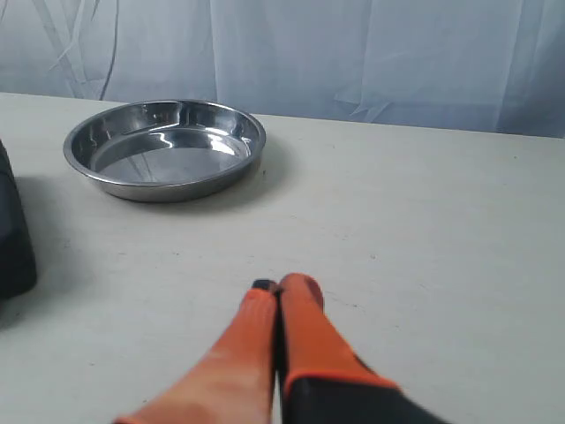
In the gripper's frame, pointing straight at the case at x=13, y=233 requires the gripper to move down.
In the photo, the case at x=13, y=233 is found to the left of the gripper.
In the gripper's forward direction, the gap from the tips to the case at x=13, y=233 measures 21cm.
